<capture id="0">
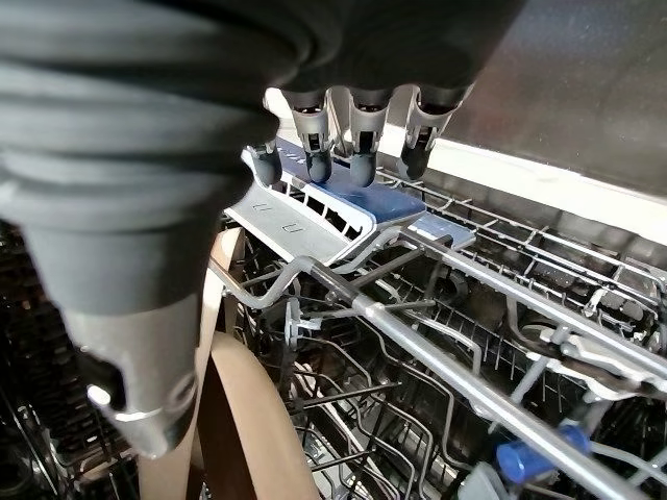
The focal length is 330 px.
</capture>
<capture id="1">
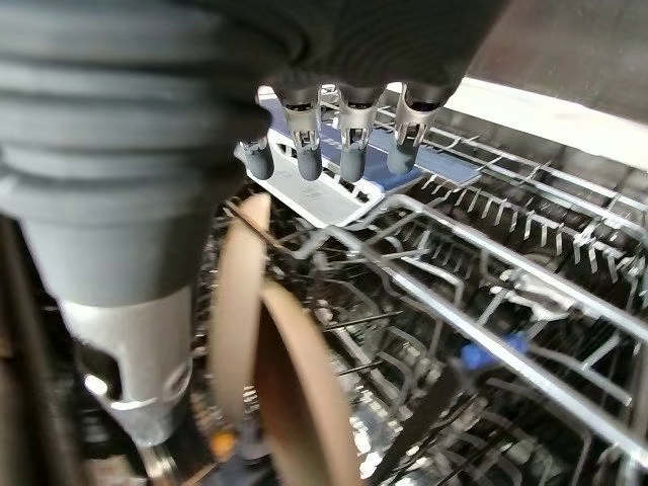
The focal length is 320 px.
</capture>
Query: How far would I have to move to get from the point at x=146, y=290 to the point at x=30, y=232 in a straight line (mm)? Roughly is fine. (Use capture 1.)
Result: 20 mm
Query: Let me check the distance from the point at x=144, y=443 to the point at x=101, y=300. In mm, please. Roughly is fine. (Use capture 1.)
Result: 62 mm
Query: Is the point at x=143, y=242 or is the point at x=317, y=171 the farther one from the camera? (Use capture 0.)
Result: the point at x=317, y=171
